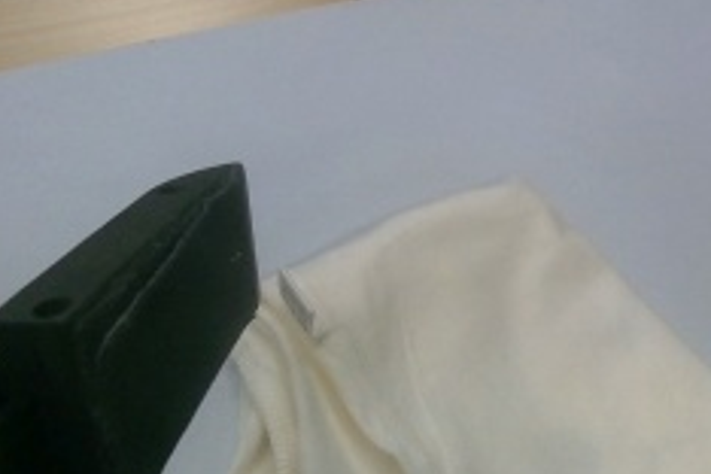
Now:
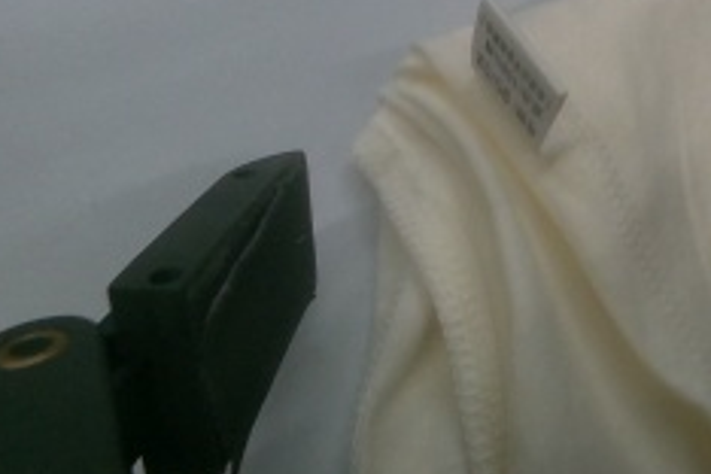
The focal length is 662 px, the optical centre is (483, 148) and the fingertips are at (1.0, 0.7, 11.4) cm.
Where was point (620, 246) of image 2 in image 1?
[359, 380]
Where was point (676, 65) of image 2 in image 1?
[399, 277]
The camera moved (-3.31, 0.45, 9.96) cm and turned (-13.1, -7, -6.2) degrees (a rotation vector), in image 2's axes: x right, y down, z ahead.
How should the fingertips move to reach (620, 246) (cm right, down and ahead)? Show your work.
Match in image 1: (359, 380)
Lens distortion: small
With the camera's turn undone = (359, 380) rotated by (13.1, 7, 6.2) degrees = (431, 209)
Shift in x = 431 - 620 = -189 px
Pixels from centre = 431 - 483 = -52 px
Depth = (focal length * move right - pixels from centre * move ahead) / shift = (662 * (-3.31) - (-52) * 9.96) / (-189) = (-2191.22 - (-517.92)) / (-189) = -1673.3 / (-189) = 8.9 cm
Right of the camera = (x - centre x) * depth / focal length = (620 - 483) * 8.9 / 662 = 1.8 cm
Down from the camera = (y - centre y) * depth / focal length = (246 - 148) * 8.9 / 662 = 1.3 cm
Offset = (right, down, depth) - fingertips = (1.8, 1.3, 8.9) - (1.0, 0.7, 11.4) = (0.8, 0.6, -2.5) cm
Between the fingers? maybe
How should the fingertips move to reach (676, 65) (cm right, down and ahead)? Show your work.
Match in image 1: (399, 277)
Lens distortion: small
With the camera's turn undone = (399, 277) rotated by (13.1, 7, 6.2) degrees = (476, 118)
Shift in x = 476 - 676 = -200 px
Pixels from centre = 476 - 483 = -7 px
Depth = (focal length * move right - pixels from centre * move ahead) / shift = (662 * (-3.31) - (-7) * 9.96) / (-200) = (-2191.22 - (-69.72)) / (-200) = -2121.5 / (-200) = 10.6 cm
Right of the camera = (x - centre x) * depth / focal length = (676 - 483) * 10.6 / 662 = 3.1 cm
Down from the camera = (y - centre y) * depth / focal length = (65 - 148) * 10.6 / 662 = -1.3 cm
Offset = (right, down, depth) - fingertips = (3.1, -1.3, 10.6) - (1.0, 0.7, 11.4) = (2.1, -2.0, -0.8) cm
Between the fingers? no
